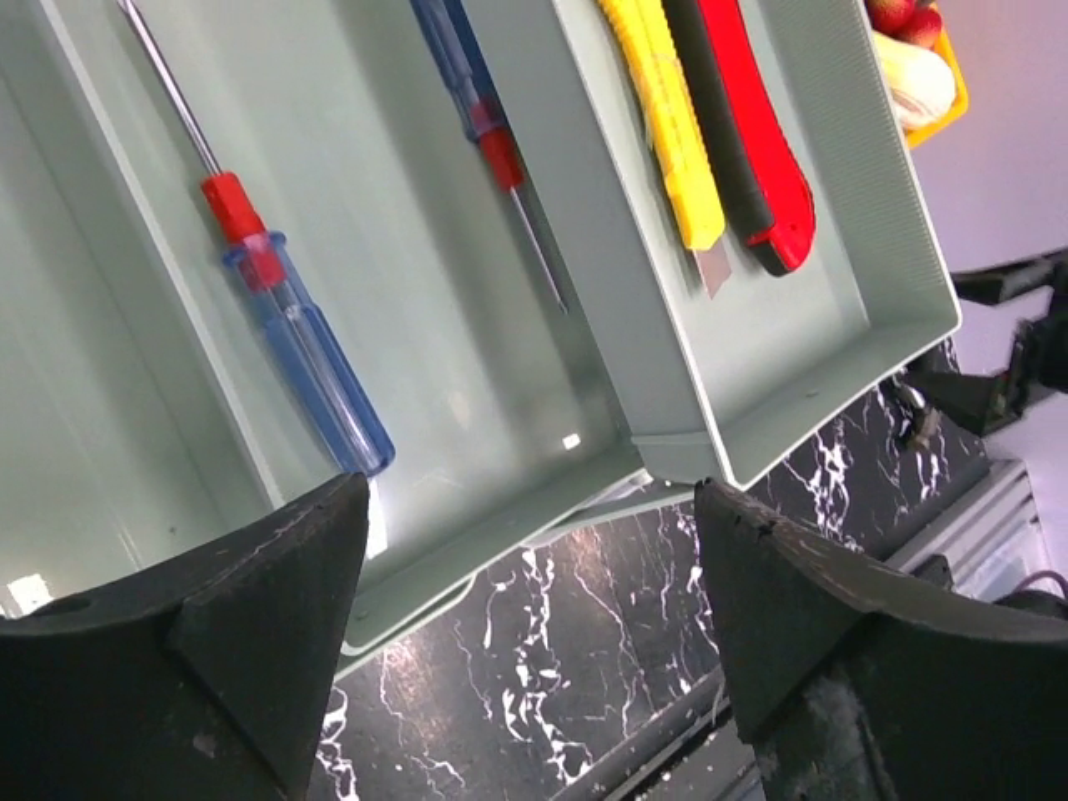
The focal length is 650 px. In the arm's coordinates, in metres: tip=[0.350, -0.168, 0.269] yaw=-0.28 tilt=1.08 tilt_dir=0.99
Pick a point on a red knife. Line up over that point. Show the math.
Red knife: pixel (765, 192)
Where the gripper would land: (309, 491)
Error right in the picture ≈ 0.129 m
Error up in the picture ≈ 0.122 m
Picture right, in the arm's axes = (cos(yaw), sin(yaw)) = (cos(-0.28), sin(-0.28)) = (0.961, -0.276)
Picture up, in the arm's axes = (-sin(yaw), cos(yaw)) = (0.276, 0.961)
Move = error right × picture right + error up × picture up = 0.129 × (0.961, -0.276) + 0.122 × (0.276, 0.961) = (0.158, 0.082) m
New position = tip + move = (0.350, -0.168) + (0.158, 0.082) = (0.508, -0.086) m
Distance to move = √(0.158² + 0.082²) = 0.178 m
Lined up to begin with (within 0.02 m)? 0.178 ≥ 0.02, so no
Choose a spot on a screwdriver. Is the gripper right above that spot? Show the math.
Screwdriver: pixel (309, 357)
Where the gripper would land: (309, 491)
Error right in the picture ≈ -0.030 m
Error up in the picture ≈ 0.047 m
Picture right, in the arm's axes = (cos(yaw), sin(yaw)) = (cos(-0.28), sin(-0.28)) = (0.961, -0.276)
Picture up, in the arm's axes = (-sin(yaw), cos(yaw)) = (0.276, 0.961)
Move = error right × picture right + error up × picture up = -0.030 × (0.961, -0.276) + 0.047 × (0.276, 0.961) = (-0.016, 0.053) m
New position = tip + move = (0.350, -0.168) + (-0.016, 0.053) = (0.334, -0.115) m
Distance to move = √((-0.016)² + 0.053²) = 0.055 m
Lined up (within 0.02 m)? 0.055 ≥ 0.02, so no
